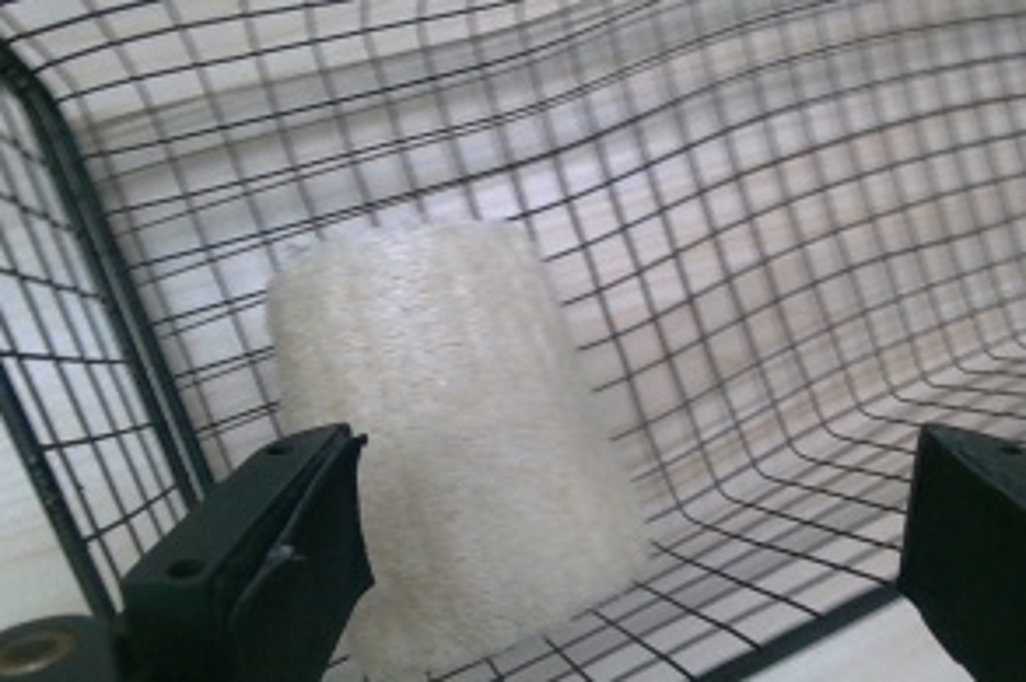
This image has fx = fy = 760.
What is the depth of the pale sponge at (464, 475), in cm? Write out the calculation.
True size ≈ 7.4 cm
Edges: (393, 231), (512, 640)
Size in pixels = √((512 − 393)² + (640 − 231)²) = 426 px
Distance from the camera = focal length × true size ÷ size in pixels = 760 × 7.4 ÷ 426 = 13.2 cm
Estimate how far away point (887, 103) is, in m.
0.232
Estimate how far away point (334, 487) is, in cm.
8.8
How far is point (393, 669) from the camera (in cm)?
13.4
